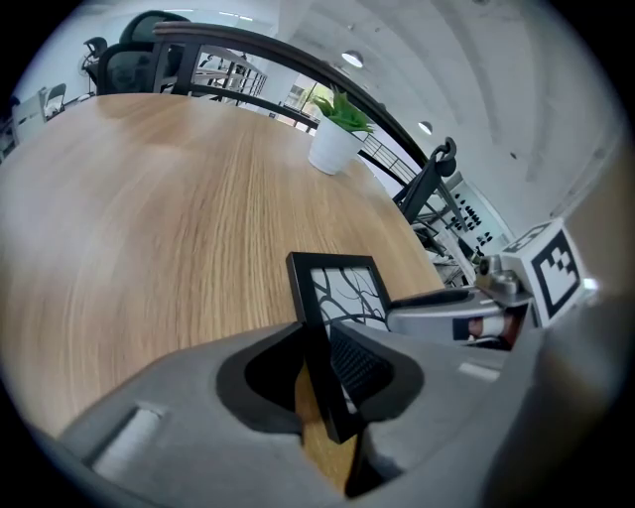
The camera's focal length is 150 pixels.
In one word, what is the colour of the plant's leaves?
Green
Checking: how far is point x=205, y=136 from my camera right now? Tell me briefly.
About 180 millimetres.
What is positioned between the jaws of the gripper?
A black rectangular frame is positioned between the jaws of the gripper.
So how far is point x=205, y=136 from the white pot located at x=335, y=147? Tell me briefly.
About 237 millimetres apart.
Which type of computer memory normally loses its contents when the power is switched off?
Random-access memory (RAM)
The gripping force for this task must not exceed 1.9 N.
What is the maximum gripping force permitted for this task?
The maximum permitted gripping force is 1.9 N.
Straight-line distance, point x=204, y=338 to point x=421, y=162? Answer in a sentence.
They're about 1192 millimetres apart.
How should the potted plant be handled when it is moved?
It should be grasped gently by its pot and kept upright, so that the leaves are not damaged.
